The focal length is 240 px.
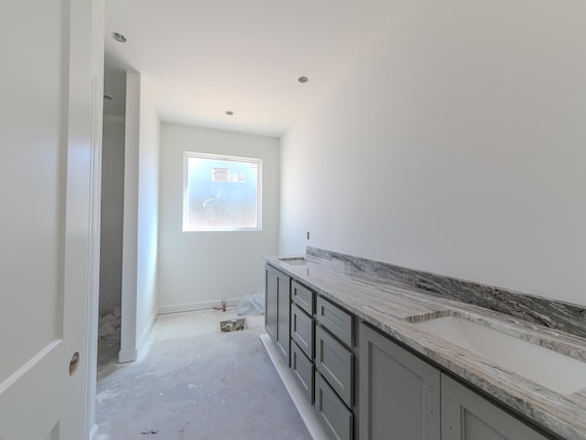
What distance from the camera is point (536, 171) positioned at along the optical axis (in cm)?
102

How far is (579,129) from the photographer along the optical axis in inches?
35.8

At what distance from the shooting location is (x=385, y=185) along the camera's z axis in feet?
5.99

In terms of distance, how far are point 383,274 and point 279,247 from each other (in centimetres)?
236

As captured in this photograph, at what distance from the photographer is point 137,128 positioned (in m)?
2.29

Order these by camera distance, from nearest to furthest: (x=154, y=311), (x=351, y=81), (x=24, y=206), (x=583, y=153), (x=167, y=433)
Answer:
1. (x=24, y=206)
2. (x=583, y=153)
3. (x=167, y=433)
4. (x=351, y=81)
5. (x=154, y=311)

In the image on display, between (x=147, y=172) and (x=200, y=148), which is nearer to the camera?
(x=147, y=172)

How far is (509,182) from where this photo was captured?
3.64ft

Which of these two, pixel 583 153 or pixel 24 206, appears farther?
pixel 583 153

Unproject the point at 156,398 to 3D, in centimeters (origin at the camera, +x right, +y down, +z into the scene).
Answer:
(-103, 134, 180)

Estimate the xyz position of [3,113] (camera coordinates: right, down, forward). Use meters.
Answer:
(-0.54, -0.20, 0.44)

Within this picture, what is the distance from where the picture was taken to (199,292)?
3552 mm

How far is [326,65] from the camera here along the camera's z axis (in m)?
2.19

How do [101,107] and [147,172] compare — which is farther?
[147,172]

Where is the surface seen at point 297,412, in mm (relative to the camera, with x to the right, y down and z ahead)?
(26, 1341, 1691)

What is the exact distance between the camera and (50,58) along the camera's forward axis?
571mm

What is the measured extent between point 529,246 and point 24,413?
5.43ft

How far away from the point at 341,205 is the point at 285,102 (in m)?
1.42

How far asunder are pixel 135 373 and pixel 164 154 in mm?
2641

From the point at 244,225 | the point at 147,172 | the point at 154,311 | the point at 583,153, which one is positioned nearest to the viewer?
the point at 583,153

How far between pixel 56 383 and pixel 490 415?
1122 mm

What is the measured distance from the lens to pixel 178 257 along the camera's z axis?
136 inches

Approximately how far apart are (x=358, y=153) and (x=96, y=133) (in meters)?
1.88
